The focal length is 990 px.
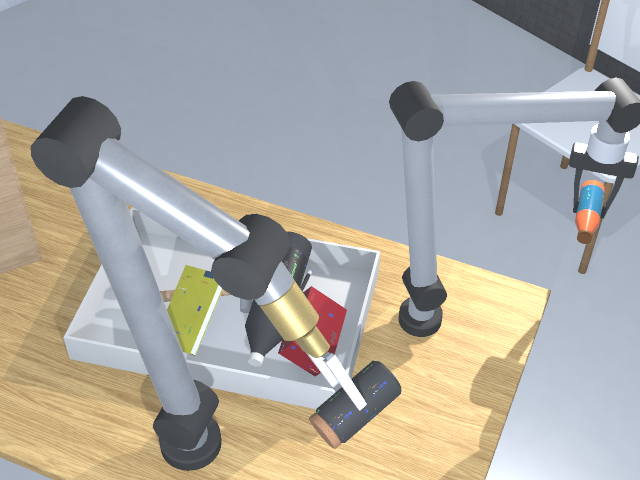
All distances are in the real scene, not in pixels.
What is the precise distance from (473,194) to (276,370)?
1.78 meters

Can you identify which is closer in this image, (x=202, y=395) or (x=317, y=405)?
(x=202, y=395)

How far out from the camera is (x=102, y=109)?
57.00 inches

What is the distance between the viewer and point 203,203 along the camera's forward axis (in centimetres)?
150.2

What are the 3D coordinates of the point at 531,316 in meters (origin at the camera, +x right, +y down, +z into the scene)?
(0.475, 0.172, 2.220)

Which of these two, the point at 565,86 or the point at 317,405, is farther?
the point at 565,86

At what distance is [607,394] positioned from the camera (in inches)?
121.31

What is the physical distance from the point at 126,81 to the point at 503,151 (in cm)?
158.5

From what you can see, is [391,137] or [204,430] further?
[391,137]

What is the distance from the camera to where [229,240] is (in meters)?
1.51

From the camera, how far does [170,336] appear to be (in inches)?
68.07

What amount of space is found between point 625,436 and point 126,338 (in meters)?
1.61

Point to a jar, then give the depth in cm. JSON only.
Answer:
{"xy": [345, 413], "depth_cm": 162.2}

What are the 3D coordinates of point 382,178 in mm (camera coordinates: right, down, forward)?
(237, -233, 3748)

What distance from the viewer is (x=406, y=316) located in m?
2.17

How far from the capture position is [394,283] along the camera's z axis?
2.28 meters

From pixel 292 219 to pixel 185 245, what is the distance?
10.61 inches

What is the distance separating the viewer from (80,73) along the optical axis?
13.702 ft
